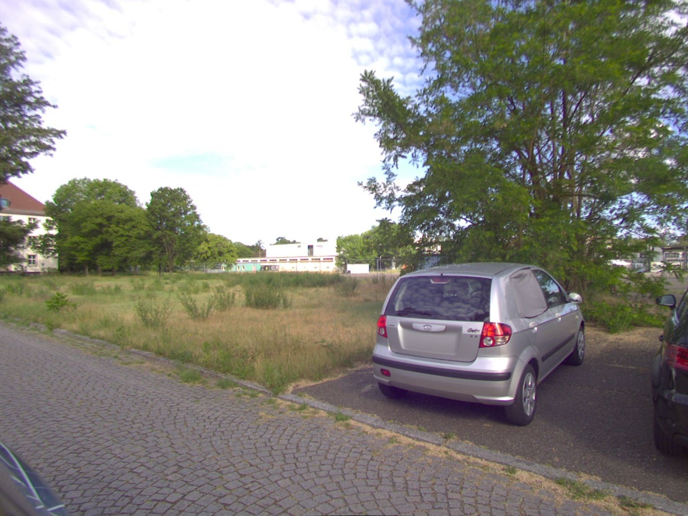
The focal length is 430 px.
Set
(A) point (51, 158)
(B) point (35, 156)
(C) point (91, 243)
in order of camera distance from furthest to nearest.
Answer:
(C) point (91, 243), (A) point (51, 158), (B) point (35, 156)

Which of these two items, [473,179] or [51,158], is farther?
[51,158]

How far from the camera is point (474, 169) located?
7.45m

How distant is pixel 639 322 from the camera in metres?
8.43

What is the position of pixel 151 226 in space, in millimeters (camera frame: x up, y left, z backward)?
(3959, 25022, -56944)

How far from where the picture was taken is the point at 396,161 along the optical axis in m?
8.72

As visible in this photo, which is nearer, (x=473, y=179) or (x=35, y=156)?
(x=473, y=179)

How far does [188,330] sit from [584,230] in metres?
8.47

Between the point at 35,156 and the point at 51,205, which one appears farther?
the point at 51,205

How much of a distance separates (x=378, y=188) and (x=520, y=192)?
16.6ft

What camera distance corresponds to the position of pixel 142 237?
5830 centimetres

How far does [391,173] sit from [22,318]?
11402 millimetres

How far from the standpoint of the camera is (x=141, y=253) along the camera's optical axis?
52430 mm

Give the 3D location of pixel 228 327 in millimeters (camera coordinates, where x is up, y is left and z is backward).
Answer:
(-1609, 2778, -10465)

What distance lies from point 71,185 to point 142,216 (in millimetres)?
26960

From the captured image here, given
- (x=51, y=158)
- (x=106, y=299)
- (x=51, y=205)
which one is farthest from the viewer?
(x=51, y=205)

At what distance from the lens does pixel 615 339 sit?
718 cm

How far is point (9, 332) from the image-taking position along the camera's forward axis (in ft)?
35.6

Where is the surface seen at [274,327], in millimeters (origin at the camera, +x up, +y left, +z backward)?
(-1578, 1604, -10150)

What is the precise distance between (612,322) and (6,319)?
16.9 meters

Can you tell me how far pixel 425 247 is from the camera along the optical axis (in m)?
9.00

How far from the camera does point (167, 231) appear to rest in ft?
184

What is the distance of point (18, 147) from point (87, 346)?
54.2m
